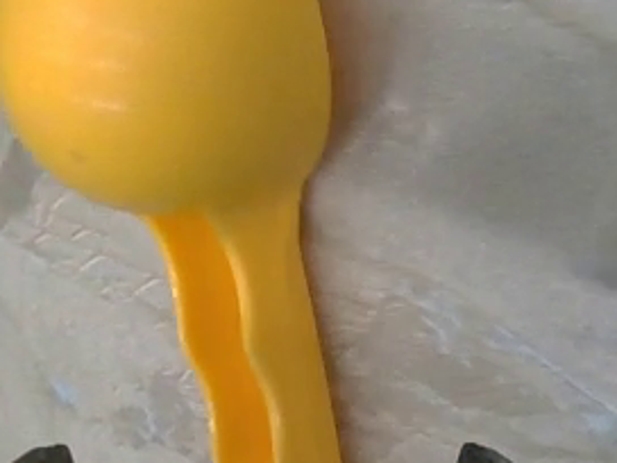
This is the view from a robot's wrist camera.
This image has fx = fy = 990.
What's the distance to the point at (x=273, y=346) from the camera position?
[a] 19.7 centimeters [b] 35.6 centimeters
[a] 19.7 centimeters
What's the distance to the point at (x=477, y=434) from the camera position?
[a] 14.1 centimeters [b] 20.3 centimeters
[b] 20.3 centimeters
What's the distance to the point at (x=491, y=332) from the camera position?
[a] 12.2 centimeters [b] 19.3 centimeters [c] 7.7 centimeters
[b] 19.3 centimeters
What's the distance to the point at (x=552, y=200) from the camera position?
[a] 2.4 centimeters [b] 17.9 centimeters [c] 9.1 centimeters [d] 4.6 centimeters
[b] 17.9 centimeters
